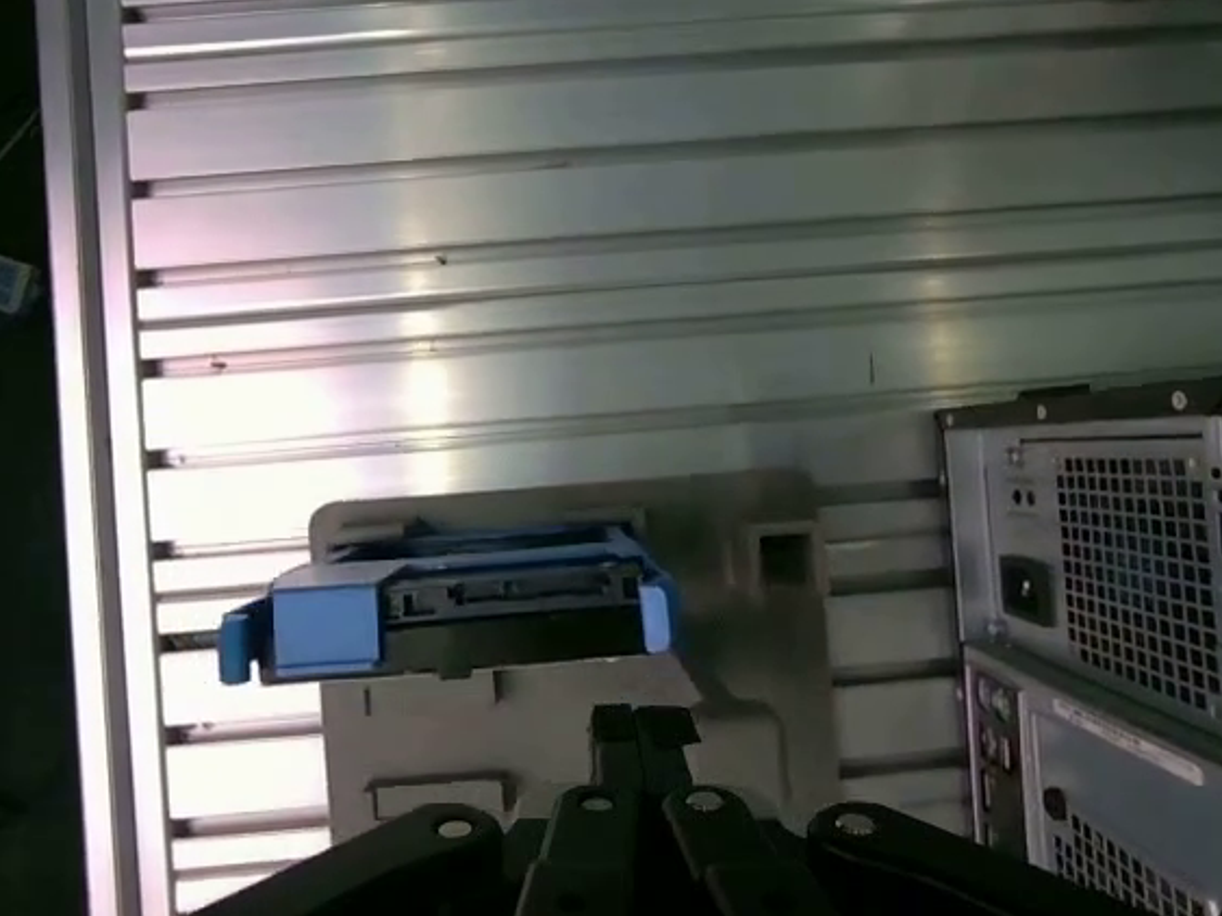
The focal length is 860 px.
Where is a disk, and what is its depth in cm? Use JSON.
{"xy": [469, 611], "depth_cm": 21.9}
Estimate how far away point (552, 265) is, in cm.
38.1
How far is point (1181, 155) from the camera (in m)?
0.389
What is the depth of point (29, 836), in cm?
117.1
